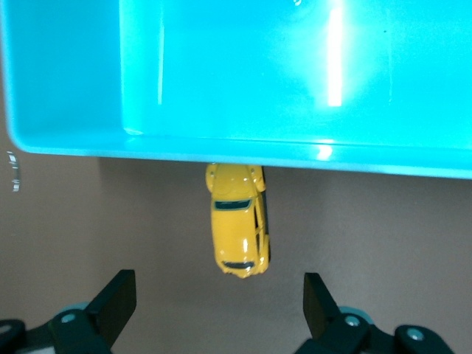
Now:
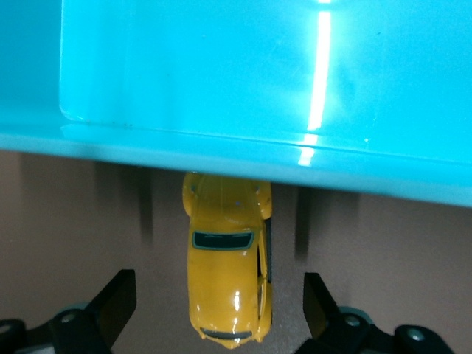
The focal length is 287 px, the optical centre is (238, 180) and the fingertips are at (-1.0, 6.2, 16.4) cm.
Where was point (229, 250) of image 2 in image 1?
[236, 210]
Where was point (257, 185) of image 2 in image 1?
[252, 168]
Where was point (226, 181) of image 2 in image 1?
[233, 168]
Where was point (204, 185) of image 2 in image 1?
[219, 170]
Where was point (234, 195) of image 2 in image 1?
[238, 175]
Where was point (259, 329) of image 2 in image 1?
[259, 261]
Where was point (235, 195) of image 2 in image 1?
[239, 176]
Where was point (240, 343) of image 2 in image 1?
[249, 273]
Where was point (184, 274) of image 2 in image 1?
[209, 228]
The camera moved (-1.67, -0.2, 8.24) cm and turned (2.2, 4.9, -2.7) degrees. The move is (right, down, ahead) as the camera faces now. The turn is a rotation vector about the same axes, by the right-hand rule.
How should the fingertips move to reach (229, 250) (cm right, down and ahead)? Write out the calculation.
Same point in image 1: (236, 210)
Lens distortion: small
Corrected for the turn = (236, 210) rotated by (-2.2, -4.9, 2.7) degrees = (210, 221)
Parallax in y = 221 - 250 = -29 px
Pixels from centre = 221 - 180 = 41 px
Depth = (focal length × move down - pixels from centre × move ahead) / parallax = (287 × (-0.2) - 41 × 8.24) / (-29) = (-57.4 - 337.84) / (-29) = -395.24 / (-29) = 13.6 cm
Right of the camera = (x - centre x) × depth / focal length = (229 - 238) × 13.6 / 287 = -0.4 cm
Down from the camera = (y - centre y) × depth / focal length = (250 - 180) × 13.6 / 287 = 3.3 cm
Offset = (right, down, depth) - fingertips = (-0.4, 3.3, 13.6) - (-1.0, 6.2, 16.4) = (0.6, -2.9, -2.8) cm
Would the fingertips close on that exact spot? no
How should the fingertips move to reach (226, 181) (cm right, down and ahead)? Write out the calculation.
Same point in image 1: (233, 168)
Lens distortion: small
Corrected for the turn = (233, 168) rotated by (-2.2, -4.9, 2.7) degrees = (209, 178)
Parallax in x = 209 - 226 = -17 px
Pixels from centre = 209 - 238 = -29 px
Depth = (focal length × move right - pixels from centre × move ahead) / parallax = (287 × (-1.67) - (-29) × 8.24) / (-17) = (-479.29 - (-238.96)) / (-17) = -240.33 / (-17) = 14.1 cm
Right of the camera = (x - centre x) × depth / focal length = (226 - 238) × 14.1 / 287 = -0.6 cm
Down from the camera = (y - centre y) × depth / focal length = (181 - 180) × 14.1 / 287 = 0.0 cm
Offset = (right, down, depth) - fingertips = (-0.6, 0.0, 14.1) - (-1.0, 6.2, 16.4) = (0.4, -6.2, -2.3) cm
Would the fingertips close on that exact spot? no
